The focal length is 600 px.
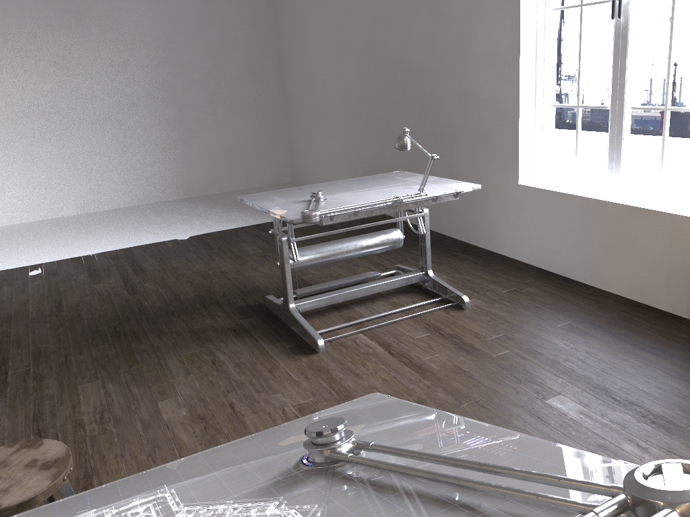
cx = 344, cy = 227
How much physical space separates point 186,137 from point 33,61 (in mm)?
1921

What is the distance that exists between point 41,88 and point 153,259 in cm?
307

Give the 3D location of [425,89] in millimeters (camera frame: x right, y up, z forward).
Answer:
(718, 1227, 5321)

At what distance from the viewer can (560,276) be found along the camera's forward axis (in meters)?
4.24

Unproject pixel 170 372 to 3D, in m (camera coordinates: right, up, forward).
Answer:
(-0.94, -0.78, 3.22)

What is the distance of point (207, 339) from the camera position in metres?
3.60

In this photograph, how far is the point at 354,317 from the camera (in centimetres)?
378

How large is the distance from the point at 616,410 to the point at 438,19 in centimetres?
350

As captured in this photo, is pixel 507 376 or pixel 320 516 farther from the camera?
pixel 507 376

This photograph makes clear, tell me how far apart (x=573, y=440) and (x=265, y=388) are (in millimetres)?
1440

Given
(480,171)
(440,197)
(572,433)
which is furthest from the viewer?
(480,171)

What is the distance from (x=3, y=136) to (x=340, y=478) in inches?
278

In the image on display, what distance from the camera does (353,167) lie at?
6.81 metres

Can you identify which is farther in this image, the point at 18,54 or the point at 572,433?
the point at 18,54

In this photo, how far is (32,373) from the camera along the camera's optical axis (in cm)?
332

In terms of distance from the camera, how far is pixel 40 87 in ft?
22.6

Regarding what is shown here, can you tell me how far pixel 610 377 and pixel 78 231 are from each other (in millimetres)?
5577

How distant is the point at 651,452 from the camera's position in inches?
91.7

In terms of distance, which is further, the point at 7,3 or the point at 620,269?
the point at 7,3

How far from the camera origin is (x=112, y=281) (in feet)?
15.7

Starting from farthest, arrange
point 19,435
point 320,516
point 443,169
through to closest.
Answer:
point 443,169, point 19,435, point 320,516

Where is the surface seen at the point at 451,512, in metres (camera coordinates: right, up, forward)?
(0.16, -0.43, 0.90)

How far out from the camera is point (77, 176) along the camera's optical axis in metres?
7.25
